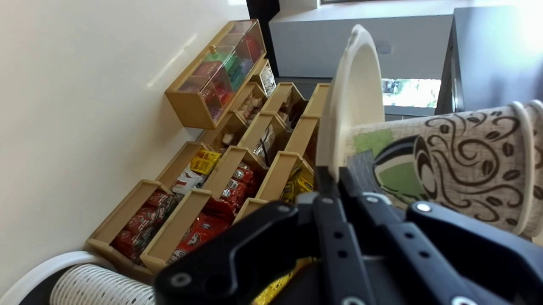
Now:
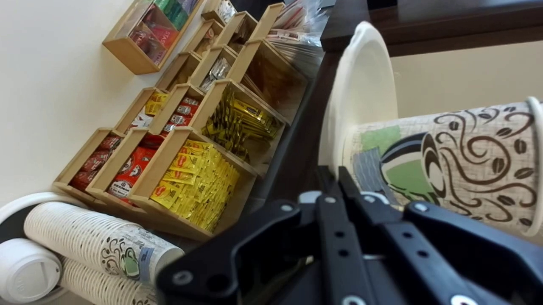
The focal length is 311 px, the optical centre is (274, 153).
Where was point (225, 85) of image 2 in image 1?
[294, 160]
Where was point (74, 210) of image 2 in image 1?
[126, 282]
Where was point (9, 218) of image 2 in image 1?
[38, 286]
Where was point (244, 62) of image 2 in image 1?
[303, 136]
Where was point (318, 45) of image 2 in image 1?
hidden
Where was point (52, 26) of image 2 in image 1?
[128, 69]
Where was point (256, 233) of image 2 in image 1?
on the gripper
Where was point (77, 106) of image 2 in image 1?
[129, 154]
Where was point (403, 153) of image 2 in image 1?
moved
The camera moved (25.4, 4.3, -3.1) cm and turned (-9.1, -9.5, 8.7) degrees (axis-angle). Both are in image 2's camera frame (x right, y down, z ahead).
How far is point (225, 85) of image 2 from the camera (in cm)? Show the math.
Same point in image 1: (294, 160)
Lens distortion: small
With the camera's turn undone = (294, 160) rotated by (9.1, 9.5, -8.7) degrees = (344, 103)
Shift in x = 344 - 225 = 119 px
Pixels from centre = 344 - 274 = 70 px
Depth = (focal length * move right - pixels from centre * move ahead) / shift = (311 * 25.4 - 70 * (-3.1)) / 119 = (7899.4 - (-217)) / 119 = 8116.4 / 119 = 68.2 cm
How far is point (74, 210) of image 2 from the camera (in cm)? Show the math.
Same point in image 1: (126, 282)
Lens distortion: small
With the camera's turn undone = (126, 282) rotated by (9.1, 9.5, -8.7) degrees = (206, 237)
Shift in x = 206 - 74 = 132 px
Pixels from centre = 206 - 274 = -68 px
Depth = (focal length * move right - pixels from centre * move ahead) / shift = (311 * 25.4 - (-68) * (-3.1)) / 132 = (7899.4 - 210.8) / 132 = 7688.6 / 132 = 58.2 cm
